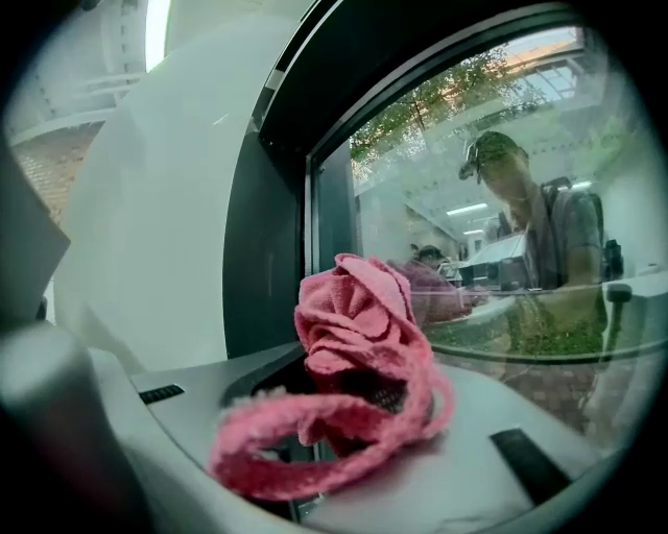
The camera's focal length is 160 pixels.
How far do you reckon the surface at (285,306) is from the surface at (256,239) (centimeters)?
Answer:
About 8.6 cm.
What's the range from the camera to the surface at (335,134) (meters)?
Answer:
About 0.171 m.
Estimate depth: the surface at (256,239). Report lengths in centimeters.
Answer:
About 16.9 cm.
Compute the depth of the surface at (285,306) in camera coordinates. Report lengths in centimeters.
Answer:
About 18.3 cm.
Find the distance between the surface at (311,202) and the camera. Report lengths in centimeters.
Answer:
About 21.0 cm.
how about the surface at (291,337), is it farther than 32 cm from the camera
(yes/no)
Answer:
No.
